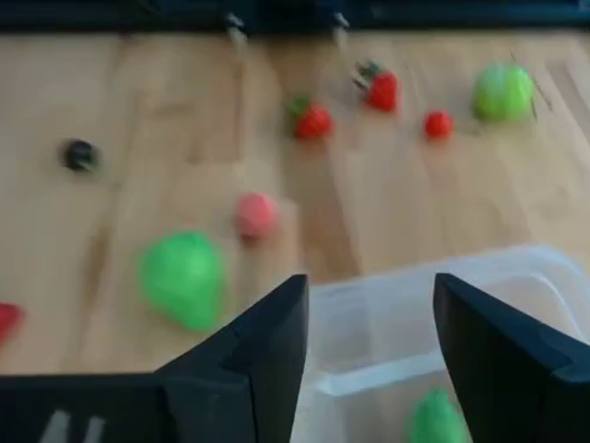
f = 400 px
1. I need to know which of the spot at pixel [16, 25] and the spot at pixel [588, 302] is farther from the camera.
the spot at pixel [16, 25]
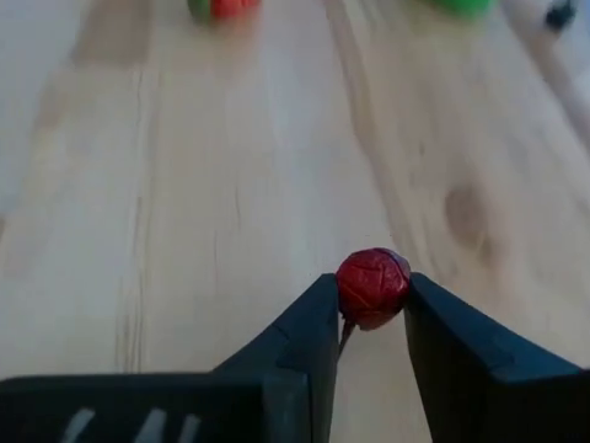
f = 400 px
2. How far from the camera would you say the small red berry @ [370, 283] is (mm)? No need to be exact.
roughly 93 mm
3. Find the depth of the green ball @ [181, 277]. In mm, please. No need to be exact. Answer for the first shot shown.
roughly 236 mm
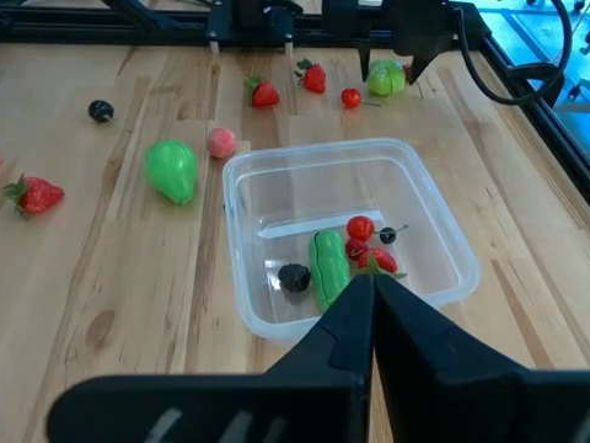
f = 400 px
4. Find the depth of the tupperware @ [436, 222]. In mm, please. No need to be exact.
roughly 320 mm
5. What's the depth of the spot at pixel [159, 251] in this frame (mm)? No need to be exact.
roughly 367 mm
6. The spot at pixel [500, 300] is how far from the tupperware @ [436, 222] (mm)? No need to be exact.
roughly 95 mm
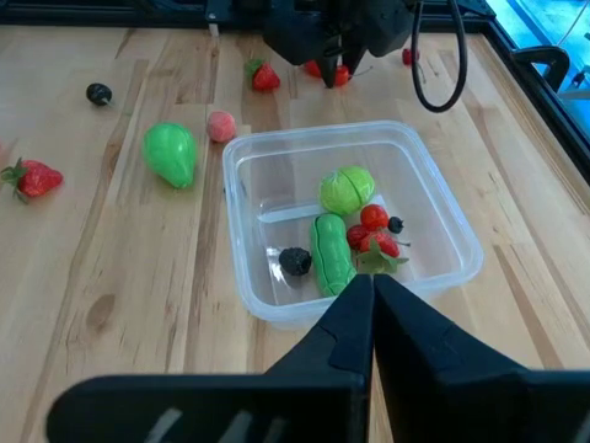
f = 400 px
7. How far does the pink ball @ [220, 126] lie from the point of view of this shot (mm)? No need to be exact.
roughly 426 mm
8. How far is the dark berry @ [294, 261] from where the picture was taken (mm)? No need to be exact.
roughly 325 mm
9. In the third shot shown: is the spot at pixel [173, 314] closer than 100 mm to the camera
no
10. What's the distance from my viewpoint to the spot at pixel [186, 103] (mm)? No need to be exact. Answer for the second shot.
roughly 168 mm
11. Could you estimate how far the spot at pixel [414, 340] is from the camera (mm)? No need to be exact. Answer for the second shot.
roughly 91 mm
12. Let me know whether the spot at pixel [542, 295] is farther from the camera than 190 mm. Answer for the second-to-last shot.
yes
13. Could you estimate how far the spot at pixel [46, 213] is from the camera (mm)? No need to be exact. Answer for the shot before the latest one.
roughly 393 mm
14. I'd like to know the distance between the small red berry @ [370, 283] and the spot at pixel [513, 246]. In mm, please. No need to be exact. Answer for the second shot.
roughly 75 mm
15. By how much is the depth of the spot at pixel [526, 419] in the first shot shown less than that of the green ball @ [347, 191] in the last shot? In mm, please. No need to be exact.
293 mm
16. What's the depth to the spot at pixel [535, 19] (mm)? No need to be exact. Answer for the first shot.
roughly 416 mm
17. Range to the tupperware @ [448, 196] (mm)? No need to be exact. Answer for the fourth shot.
roughly 308 mm
